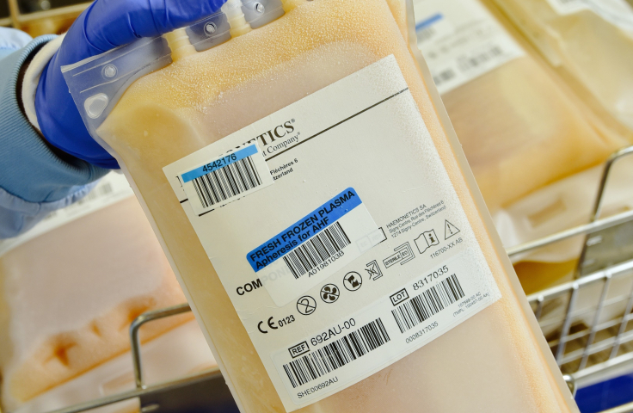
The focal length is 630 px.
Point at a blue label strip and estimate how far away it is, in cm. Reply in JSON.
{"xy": [303, 230], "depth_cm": 23.8}
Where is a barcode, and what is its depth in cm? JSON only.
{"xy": [336, 354], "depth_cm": 24.5}
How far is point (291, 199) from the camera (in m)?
0.236
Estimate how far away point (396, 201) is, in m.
0.245
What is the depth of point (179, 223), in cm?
24.2
